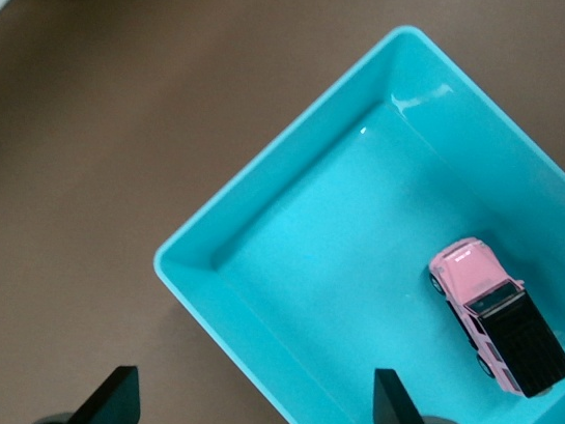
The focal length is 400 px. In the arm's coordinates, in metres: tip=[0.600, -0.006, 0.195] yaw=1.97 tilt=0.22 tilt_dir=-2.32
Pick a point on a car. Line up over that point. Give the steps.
Car: pixel (523, 355)
Where the gripper would land: (292, 316)
Error right in the image ≈ 0.175 m
Error up in the image ≈ -0.024 m
Image right, in the arm's axes = (cos(yaw), sin(yaw)) = (cos(1.97), sin(1.97)) = (-0.389, 0.921)
Image up, in the arm's axes = (-sin(yaw), cos(yaw)) = (-0.921, -0.389)
Move = error right × image right + error up × image up = 0.175 × (-0.389, 0.921) + (-0.024) × (-0.921, -0.389) = (-0.046, 0.171) m
New position = tip + move = (0.600, -0.006) + (-0.046, 0.171) = (0.554, 0.165) m
Length of the move = √((-0.046)² + 0.171²) = 0.177 m
Lined up to begin with (within 0.02 m)? 0.177 ≥ 0.02, so no
